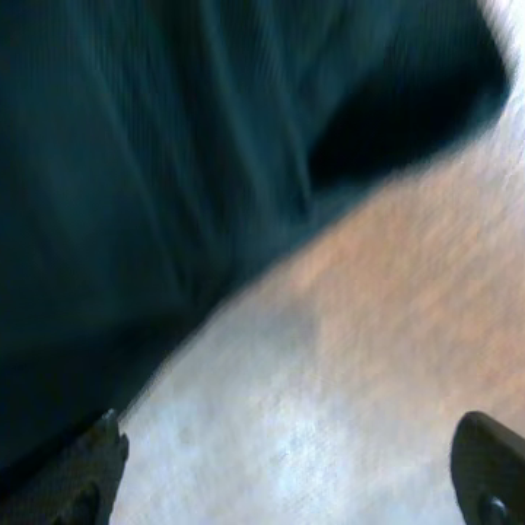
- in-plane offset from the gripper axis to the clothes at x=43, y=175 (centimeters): left: 5.4, up: 4.5
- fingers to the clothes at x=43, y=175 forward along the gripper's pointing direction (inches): 1.2
